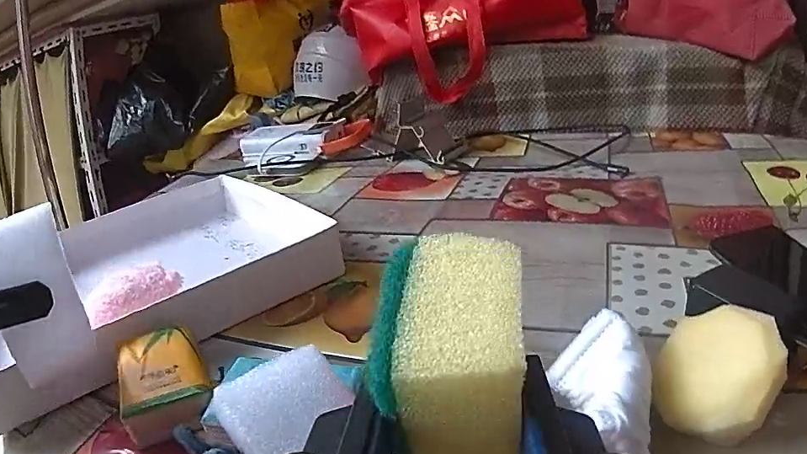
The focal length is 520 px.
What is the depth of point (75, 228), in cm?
44.2
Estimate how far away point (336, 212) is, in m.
0.52
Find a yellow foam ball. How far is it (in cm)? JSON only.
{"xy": [722, 370], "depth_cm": 20.2}
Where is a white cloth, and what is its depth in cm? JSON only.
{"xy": [608, 387], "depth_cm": 19.9}
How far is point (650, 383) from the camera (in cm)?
22.2
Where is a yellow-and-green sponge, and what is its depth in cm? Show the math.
Pixel: (455, 361)
Edge pixels: (365, 367), (524, 367)
Size in pixels = 524 - 365 = 159 px
Actual size ≈ 2.9 cm
Distance from the camera = focal length · actual size / size in pixels = 520 · 2.9 / 159 = 9.5 cm
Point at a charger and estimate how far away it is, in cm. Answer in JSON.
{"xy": [284, 148], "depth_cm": 71.1}
